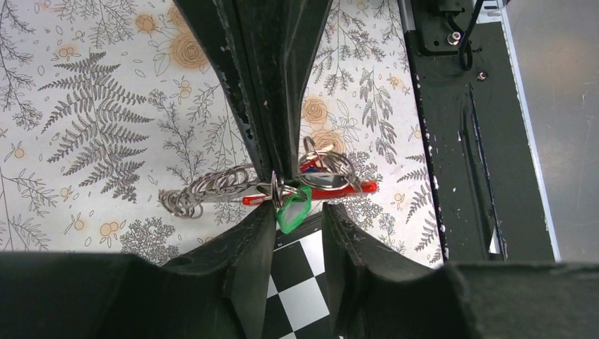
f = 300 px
What's the 3D distance pixel (557, 141) to pixel (141, 128)? Answer: 17.9 in
How far off is pixel (556, 114) from whoever took this picture? Answer: 13.8 in
How far is pixel (556, 114) to pixel (371, 204)? Answer: 9.8 in
What depth would a depth sensor at the camera report for pixel (141, 128)? Answer: 11.7 in
How far from the camera would you say pixel (523, 97) is? Answer: 13.7 in
Can you tell how far pixel (525, 244) is from the camera? Answer: 12.6 in
